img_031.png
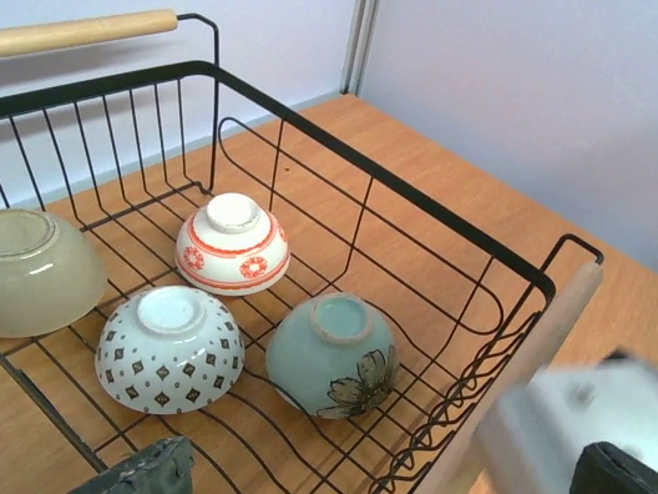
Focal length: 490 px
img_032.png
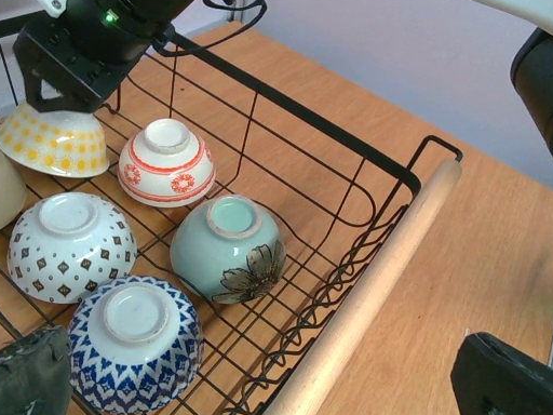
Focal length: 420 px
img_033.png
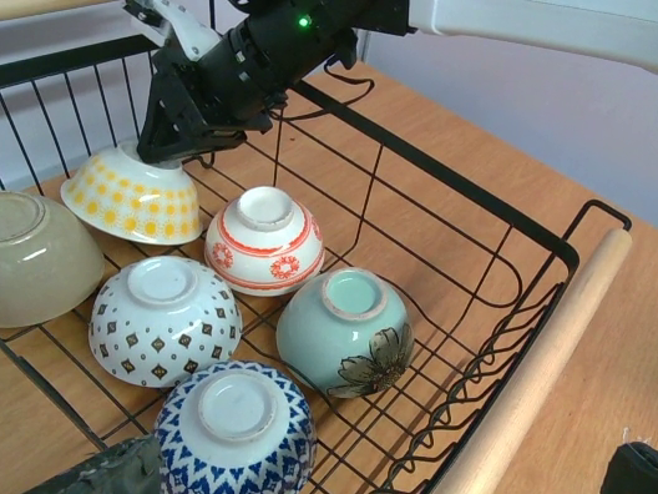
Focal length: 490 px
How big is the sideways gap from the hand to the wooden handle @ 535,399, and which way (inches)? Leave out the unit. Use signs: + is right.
2.7
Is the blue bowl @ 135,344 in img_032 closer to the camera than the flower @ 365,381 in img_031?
Yep.
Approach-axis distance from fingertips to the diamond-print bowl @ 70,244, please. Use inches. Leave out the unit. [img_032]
9.5
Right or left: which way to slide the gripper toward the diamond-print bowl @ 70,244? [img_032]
left
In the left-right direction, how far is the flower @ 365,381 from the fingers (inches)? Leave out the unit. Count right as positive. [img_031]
-0.7
